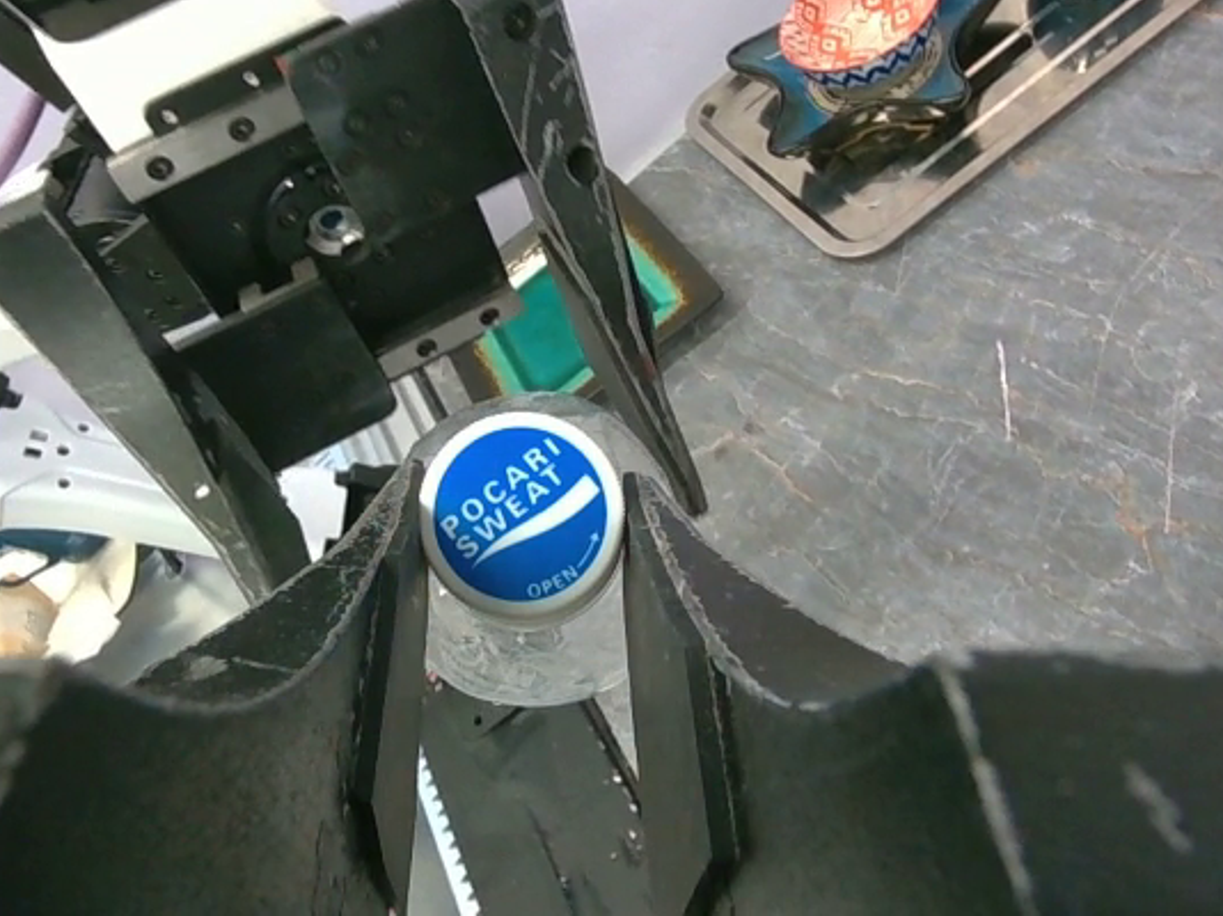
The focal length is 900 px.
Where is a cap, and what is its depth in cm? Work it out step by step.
Position in the image: (518, 511)
Opposite edges: (522, 408), (522, 624)
Span in the image = 624 - 408 = 216 px
True span ~ 3.1 cm
Depth = focal length * true span / span in the image = 900 * 3.1 / 216 = 12.9 cm
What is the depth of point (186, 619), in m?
0.80
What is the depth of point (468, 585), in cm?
9.7
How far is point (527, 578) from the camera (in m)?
0.13
